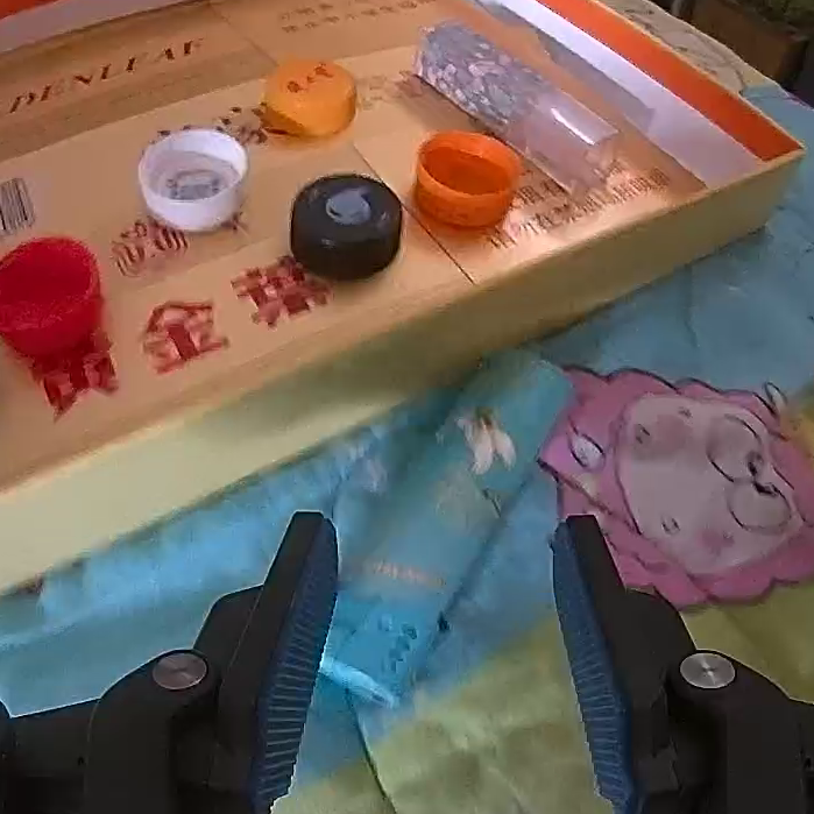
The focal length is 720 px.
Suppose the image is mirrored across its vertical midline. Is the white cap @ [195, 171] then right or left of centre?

right

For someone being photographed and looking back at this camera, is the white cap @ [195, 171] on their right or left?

right

